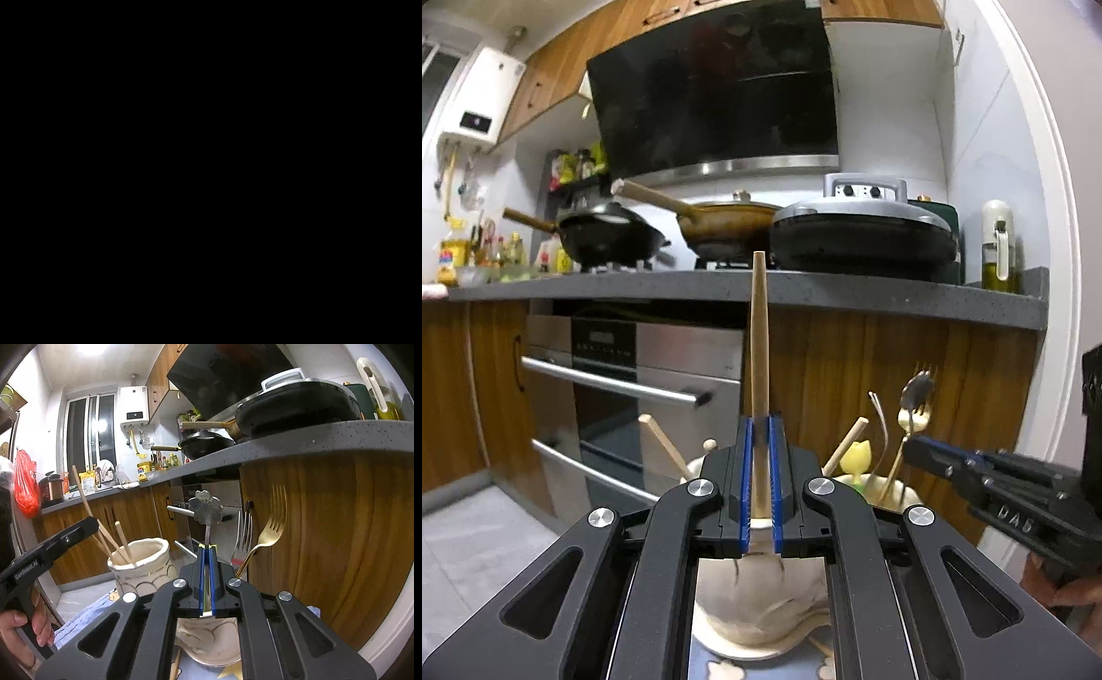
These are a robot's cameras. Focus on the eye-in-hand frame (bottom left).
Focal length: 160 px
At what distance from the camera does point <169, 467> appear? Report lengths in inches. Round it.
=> 62 in
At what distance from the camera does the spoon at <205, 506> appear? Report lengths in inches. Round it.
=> 6 in
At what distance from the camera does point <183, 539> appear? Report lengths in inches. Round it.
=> 35 in
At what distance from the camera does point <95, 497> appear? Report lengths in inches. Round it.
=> 41 in
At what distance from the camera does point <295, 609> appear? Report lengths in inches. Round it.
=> 2 in
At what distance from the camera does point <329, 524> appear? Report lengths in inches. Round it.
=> 9 in
